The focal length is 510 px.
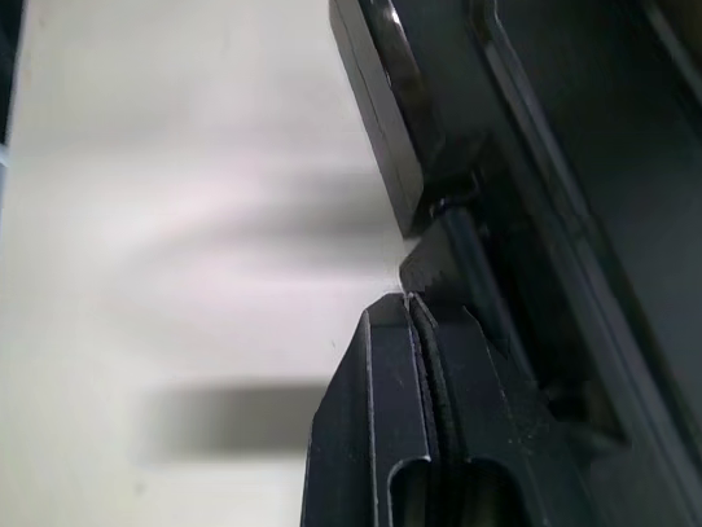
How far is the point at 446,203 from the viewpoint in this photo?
98mm

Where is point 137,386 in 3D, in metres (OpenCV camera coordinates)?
(-0.042, 0.025, 0.100)

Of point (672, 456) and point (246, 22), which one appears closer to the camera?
point (672, 456)

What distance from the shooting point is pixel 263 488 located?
0.311ft

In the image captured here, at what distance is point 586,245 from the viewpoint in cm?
8.2

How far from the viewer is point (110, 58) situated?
0.130m

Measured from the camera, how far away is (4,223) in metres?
0.111

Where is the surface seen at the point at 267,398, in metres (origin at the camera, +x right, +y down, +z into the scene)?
(-0.017, 0.027, 0.101)

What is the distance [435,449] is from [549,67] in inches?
2.96

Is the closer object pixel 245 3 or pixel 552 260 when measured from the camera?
pixel 552 260

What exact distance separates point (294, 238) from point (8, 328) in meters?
0.062

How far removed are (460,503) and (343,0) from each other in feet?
0.357

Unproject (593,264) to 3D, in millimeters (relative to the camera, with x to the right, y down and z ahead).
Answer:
(38, 0, 80)

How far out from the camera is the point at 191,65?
13.1cm

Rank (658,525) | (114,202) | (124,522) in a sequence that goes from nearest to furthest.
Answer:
(658,525) → (124,522) → (114,202)

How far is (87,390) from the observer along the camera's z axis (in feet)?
0.325

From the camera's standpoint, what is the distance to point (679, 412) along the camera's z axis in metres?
0.073

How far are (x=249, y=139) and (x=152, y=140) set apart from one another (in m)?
0.023

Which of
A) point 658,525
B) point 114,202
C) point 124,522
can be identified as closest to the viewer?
point 658,525

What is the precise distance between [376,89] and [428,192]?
0.028 m

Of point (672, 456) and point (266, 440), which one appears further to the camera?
point (266, 440)

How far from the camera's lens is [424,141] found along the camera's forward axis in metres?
0.095

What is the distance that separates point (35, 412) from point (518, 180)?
101 millimetres
